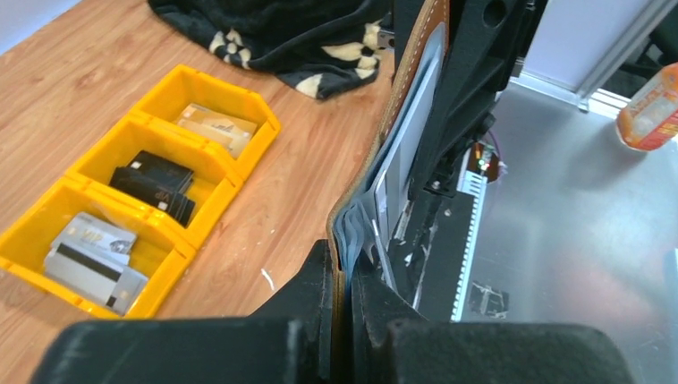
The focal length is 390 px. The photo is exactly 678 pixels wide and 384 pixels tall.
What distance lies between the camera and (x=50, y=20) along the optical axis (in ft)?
2.411

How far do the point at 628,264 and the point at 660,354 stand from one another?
0.456ft

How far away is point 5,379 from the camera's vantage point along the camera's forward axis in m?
0.420

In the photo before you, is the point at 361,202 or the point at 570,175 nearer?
the point at 361,202

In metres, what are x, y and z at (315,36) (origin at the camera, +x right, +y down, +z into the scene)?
(-0.040, -0.267, 0.672)

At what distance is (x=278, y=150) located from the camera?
2.090ft

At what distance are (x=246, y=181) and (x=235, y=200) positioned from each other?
0.038m

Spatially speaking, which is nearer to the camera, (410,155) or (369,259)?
(369,259)

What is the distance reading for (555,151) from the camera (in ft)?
2.375

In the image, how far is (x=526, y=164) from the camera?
69.6cm

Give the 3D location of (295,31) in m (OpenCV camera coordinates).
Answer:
(-0.075, -0.277, 0.677)

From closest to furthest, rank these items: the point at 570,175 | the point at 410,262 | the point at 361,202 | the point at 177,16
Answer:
the point at 361,202, the point at 410,262, the point at 570,175, the point at 177,16

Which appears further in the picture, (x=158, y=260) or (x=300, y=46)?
(x=300, y=46)

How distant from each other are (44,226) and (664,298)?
878 mm

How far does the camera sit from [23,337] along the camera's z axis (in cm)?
44.4

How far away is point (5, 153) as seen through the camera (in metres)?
0.571

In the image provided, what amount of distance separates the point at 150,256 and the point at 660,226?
2.709ft

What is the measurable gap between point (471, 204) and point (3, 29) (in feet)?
2.770

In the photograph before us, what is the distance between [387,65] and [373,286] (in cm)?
75.0

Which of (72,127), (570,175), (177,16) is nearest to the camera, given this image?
(72,127)

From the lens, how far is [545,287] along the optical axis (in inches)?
22.13

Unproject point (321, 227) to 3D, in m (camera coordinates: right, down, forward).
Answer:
(-0.025, 0.053, 0.570)

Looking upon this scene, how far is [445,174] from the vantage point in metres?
0.647
